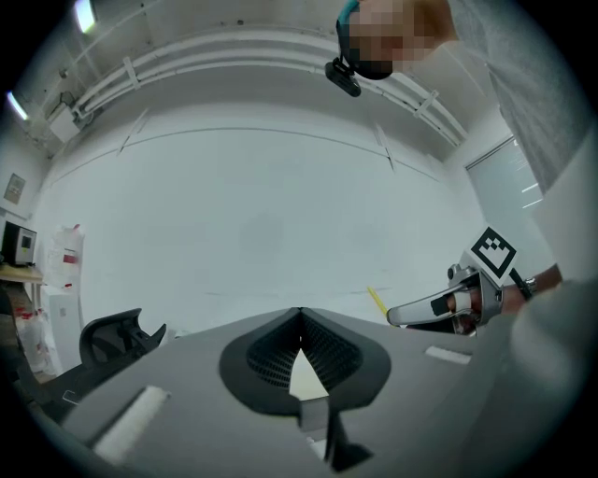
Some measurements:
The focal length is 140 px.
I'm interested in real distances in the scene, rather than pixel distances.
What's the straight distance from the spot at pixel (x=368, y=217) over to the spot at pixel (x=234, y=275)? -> Roughly 83.0cm.
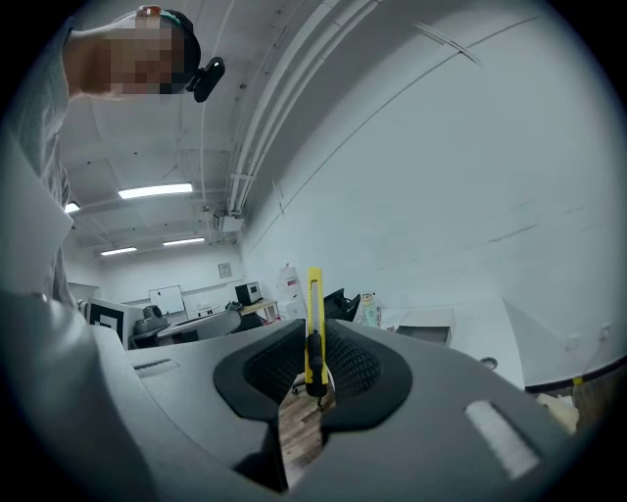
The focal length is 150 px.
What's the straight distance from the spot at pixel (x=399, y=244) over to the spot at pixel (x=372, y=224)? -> Roughly 24.6cm.
